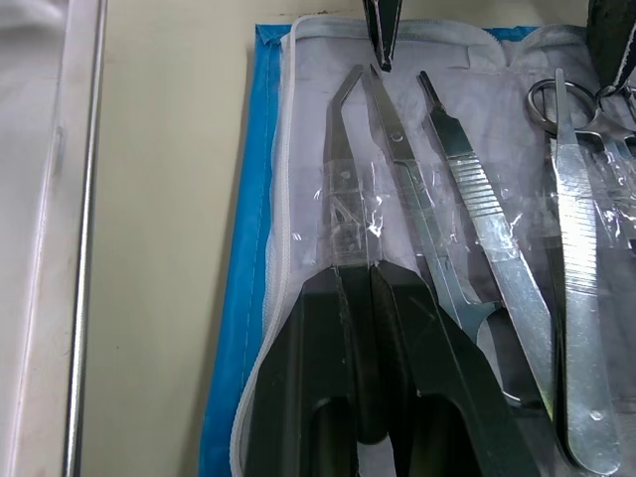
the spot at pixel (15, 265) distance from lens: 4.5 in
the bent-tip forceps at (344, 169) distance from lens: 4.6 in
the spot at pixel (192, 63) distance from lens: 5.8 in
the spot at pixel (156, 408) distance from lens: 3.7 in
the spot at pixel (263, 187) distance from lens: 4.5 in
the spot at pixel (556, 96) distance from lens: 5.0 in
